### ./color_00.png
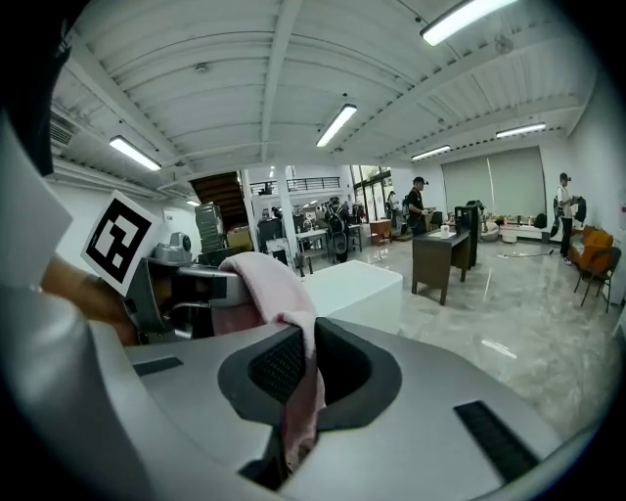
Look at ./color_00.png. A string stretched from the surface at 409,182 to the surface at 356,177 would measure 1.95 meters.
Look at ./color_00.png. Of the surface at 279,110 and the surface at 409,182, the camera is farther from the surface at 409,182.
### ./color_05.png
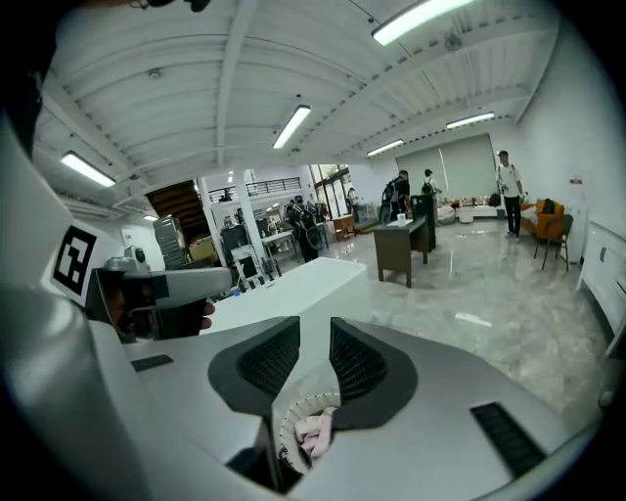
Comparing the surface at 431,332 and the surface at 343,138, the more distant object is the surface at 343,138.
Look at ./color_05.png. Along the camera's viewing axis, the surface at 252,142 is 2.66 meters out.
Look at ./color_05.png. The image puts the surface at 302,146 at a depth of 3.28 meters.
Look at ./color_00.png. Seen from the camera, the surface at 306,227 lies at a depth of 4.19 meters.
